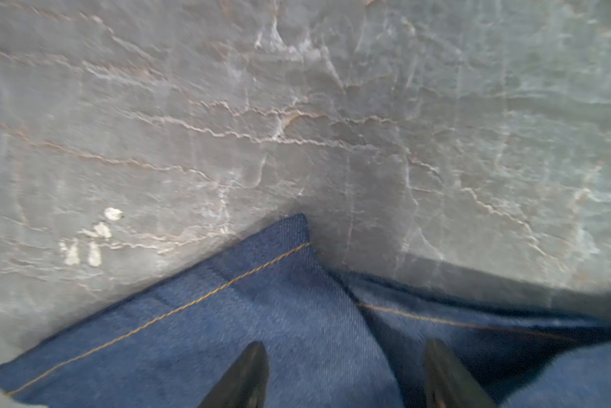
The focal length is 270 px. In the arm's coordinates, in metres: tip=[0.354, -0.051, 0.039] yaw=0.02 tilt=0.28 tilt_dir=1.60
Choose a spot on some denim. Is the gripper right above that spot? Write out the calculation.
Denim: pixel (121, 375)
Where the gripper would land: (335, 326)
Offset right in the picture ≈ -0.103 m
Offset up in the picture ≈ -0.032 m
Picture right, in the arm's axes = (cos(yaw), sin(yaw)) = (cos(0.02), sin(0.02)) = (1.000, 0.020)
Picture up, in the arm's axes = (-sin(yaw), cos(yaw)) = (-0.020, 1.000)
Move = offset right * picture right + offset up * picture up = -0.103 * (1.000, 0.020) + (-0.032) * (-0.020, 1.000) = (-0.102, -0.034) m
New position = tip + move = (0.354, -0.051) + (-0.102, -0.034) = (0.252, -0.085) m
Distance to move = sqrt((-0.102)^2 + (-0.034)^2) = 0.108 m
Lined up (within 0.02 m)? 0.108 >= 0.02, so no
